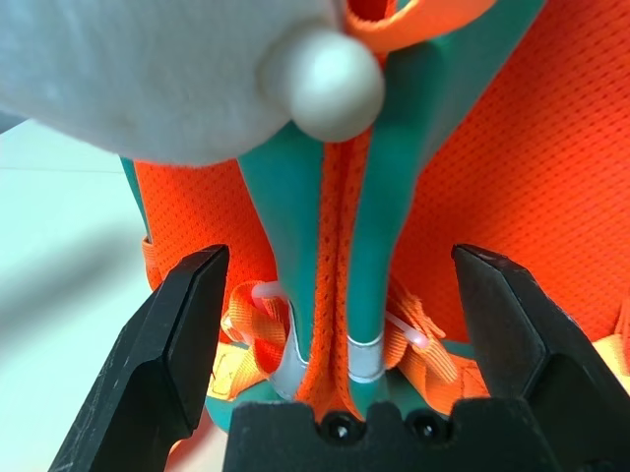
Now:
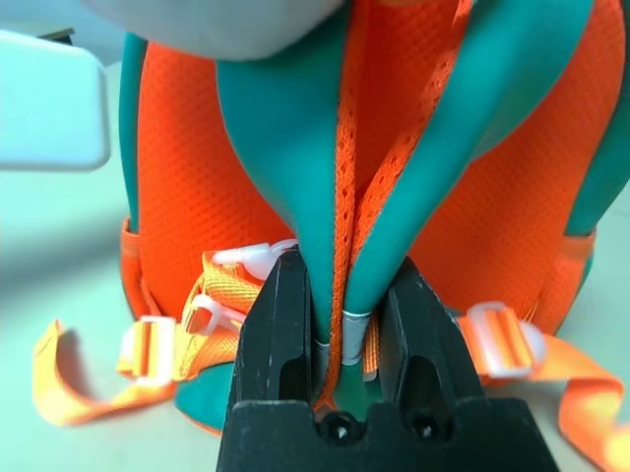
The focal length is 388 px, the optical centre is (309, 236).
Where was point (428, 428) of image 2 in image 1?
on the gripper
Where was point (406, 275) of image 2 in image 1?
on the gripper
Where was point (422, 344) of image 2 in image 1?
on the gripper
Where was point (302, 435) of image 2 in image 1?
on the gripper
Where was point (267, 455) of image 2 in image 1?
on the gripper
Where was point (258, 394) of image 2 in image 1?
on the gripper
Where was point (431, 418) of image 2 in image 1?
on the gripper
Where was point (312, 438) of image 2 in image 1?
on the gripper
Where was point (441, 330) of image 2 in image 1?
on the gripper
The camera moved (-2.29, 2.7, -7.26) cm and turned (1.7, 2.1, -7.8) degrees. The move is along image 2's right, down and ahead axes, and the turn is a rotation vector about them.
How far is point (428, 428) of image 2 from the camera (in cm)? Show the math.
In image 1: it moves with the camera, so can't triangulate
Estimated depth ≈ 6.5 cm
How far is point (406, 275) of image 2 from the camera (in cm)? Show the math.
In image 1: it moves with the camera, so can't triangulate
Estimated depth ≈ 9.9 cm
